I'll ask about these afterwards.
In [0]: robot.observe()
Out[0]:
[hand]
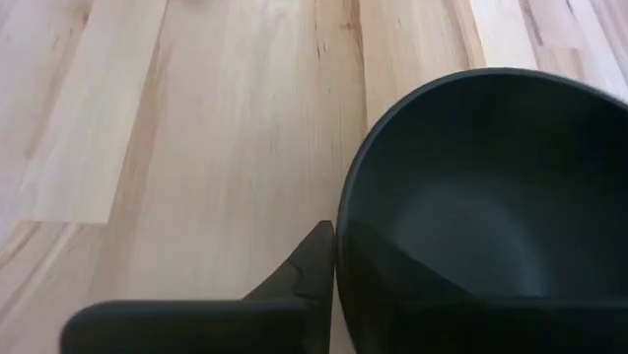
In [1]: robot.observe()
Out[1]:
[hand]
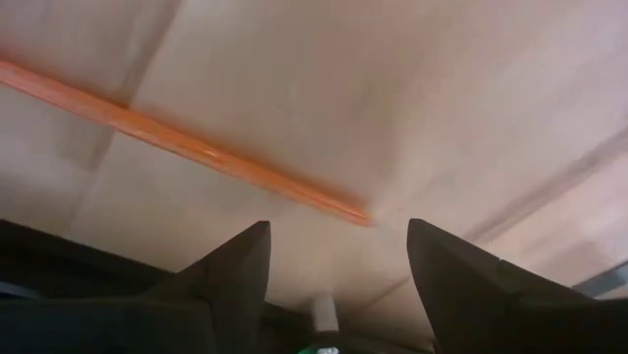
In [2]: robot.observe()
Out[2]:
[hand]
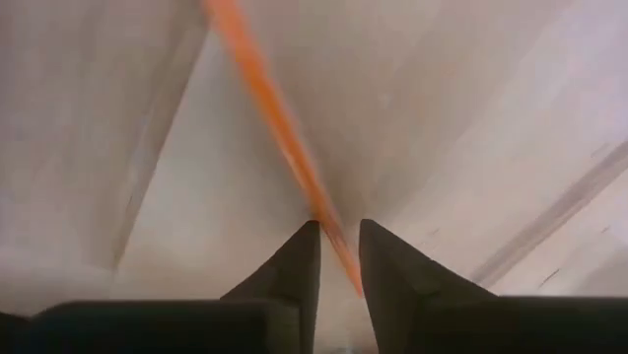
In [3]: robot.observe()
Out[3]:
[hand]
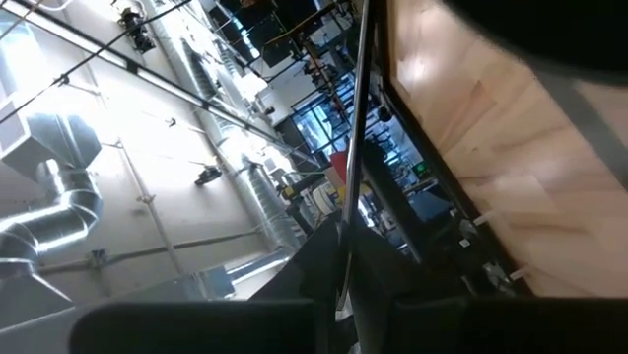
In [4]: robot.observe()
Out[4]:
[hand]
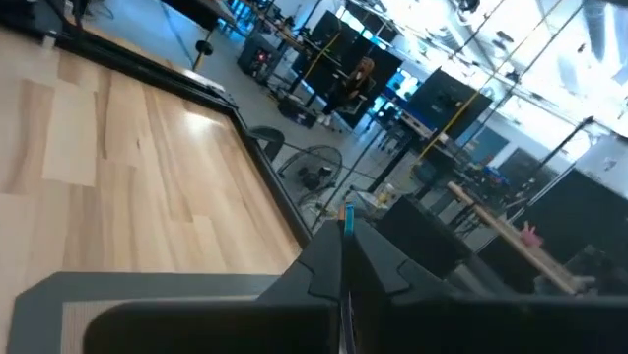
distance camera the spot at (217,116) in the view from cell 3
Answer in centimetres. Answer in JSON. {"result_cm": 495.3}
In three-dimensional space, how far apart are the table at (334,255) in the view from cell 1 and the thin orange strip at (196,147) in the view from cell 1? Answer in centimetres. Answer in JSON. {"result_cm": 7.2}
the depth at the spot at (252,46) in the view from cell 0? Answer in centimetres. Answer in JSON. {"result_cm": 21.5}
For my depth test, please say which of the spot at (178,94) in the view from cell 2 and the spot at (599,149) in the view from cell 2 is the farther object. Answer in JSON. {"result": "spot at (599,149) in the view from cell 2"}
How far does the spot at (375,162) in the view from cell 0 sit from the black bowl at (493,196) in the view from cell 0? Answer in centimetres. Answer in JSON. {"result_cm": 7.1}
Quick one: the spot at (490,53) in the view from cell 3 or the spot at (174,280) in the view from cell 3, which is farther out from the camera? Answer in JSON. {"result": "spot at (174,280) in the view from cell 3"}
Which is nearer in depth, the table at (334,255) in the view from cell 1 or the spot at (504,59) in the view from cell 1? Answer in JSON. {"result": "spot at (504,59) in the view from cell 1"}
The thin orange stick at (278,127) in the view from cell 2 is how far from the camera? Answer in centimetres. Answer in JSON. {"result_cm": 8.9}
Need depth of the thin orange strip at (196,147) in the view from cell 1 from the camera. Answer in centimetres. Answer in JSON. {"result_cm": 9.6}
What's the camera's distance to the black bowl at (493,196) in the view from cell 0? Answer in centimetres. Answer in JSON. {"result_cm": 15.5}
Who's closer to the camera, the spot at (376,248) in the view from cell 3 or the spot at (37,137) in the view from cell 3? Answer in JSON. {"result": "spot at (376,248) in the view from cell 3"}
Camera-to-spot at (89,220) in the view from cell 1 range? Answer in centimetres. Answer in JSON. {"result_cm": 10.9}
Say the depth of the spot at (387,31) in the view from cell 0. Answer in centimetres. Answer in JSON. {"result_cm": 23.6}
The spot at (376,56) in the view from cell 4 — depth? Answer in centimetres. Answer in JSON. {"result_cm": 443.0}
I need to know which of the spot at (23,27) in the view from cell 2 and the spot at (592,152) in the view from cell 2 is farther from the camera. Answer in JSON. {"result": "spot at (592,152) in the view from cell 2"}
